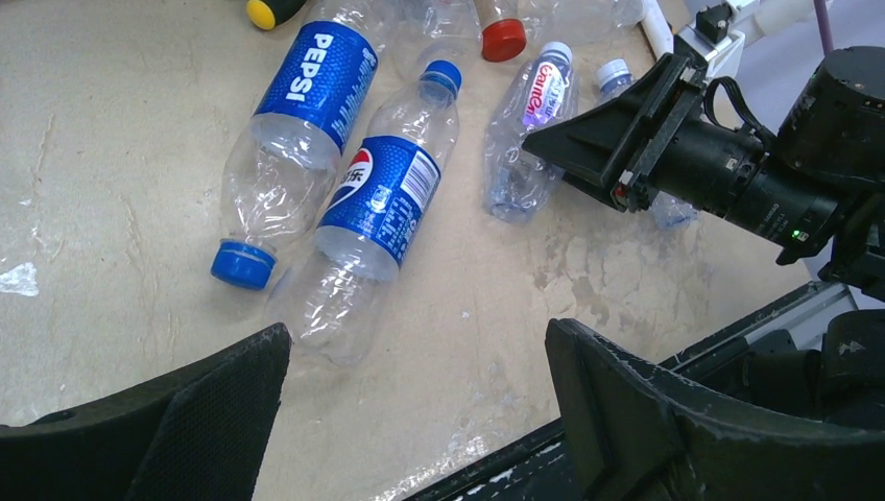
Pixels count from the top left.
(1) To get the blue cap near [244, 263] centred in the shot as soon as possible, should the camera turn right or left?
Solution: left
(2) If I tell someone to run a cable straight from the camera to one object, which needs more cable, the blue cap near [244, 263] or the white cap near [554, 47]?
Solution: the white cap
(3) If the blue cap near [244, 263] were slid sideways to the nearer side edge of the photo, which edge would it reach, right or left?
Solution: left
